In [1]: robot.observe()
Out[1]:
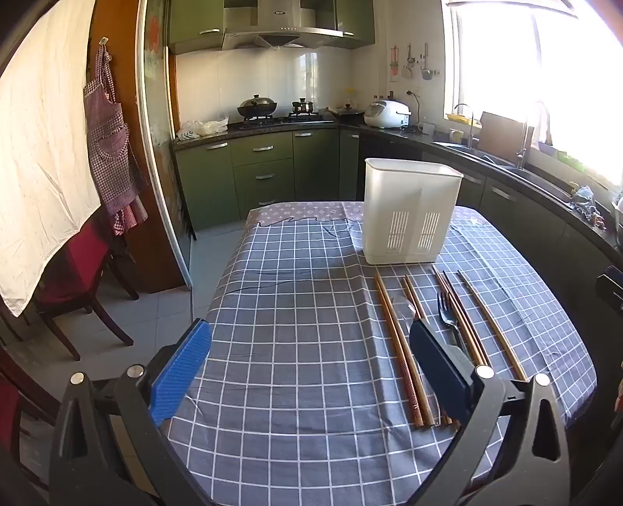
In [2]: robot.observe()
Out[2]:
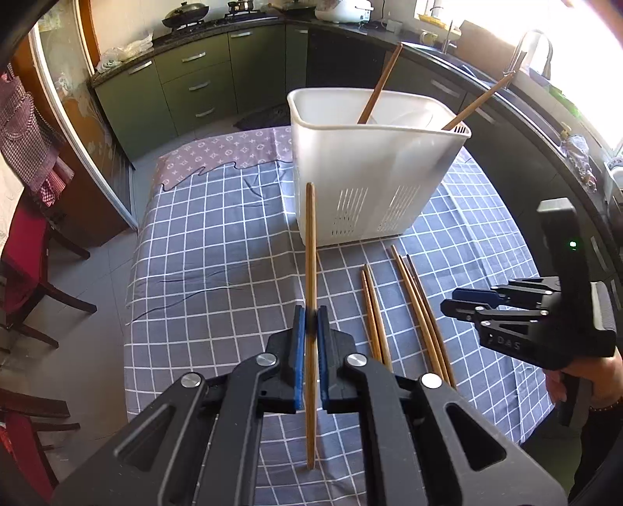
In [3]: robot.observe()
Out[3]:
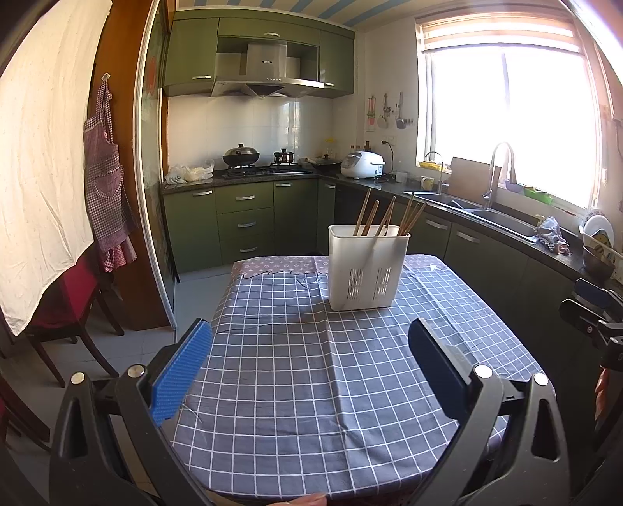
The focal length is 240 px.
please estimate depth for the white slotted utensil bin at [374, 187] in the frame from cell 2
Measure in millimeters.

Its depth is about 189 millimeters.

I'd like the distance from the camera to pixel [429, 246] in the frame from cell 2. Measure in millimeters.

It's about 279 millimeters away.

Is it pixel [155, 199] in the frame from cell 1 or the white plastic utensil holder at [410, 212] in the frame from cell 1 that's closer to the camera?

It's the white plastic utensil holder at [410, 212] in the frame from cell 1.

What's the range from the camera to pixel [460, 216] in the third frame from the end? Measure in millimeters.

About 526 millimeters.

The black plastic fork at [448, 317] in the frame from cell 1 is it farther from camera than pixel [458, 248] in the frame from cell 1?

no

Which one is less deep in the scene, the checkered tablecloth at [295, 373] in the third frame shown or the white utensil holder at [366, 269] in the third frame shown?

Pretty sure it's the checkered tablecloth.

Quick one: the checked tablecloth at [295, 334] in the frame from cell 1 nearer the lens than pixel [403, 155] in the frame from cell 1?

yes

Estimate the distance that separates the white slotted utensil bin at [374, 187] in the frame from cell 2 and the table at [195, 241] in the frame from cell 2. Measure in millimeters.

My estimate is 214 millimeters.

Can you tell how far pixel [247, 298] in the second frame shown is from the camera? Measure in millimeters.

Approximately 241 millimeters.

